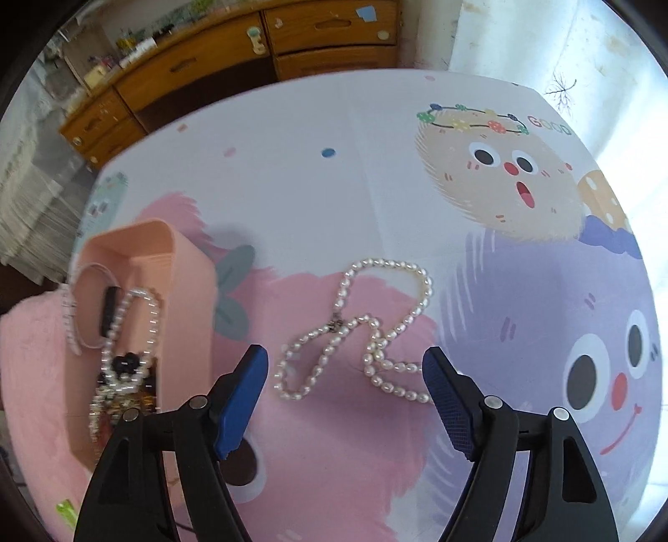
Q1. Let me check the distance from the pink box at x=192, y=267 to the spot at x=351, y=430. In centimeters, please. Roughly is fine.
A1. 13cm

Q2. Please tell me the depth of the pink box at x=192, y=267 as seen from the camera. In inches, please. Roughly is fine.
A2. 5in

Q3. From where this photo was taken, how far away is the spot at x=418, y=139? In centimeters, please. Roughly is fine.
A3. 18cm

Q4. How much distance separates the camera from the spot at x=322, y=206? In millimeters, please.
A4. 166mm

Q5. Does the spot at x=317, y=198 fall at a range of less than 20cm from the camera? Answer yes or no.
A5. Yes

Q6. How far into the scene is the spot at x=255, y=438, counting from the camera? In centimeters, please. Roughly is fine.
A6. 13cm

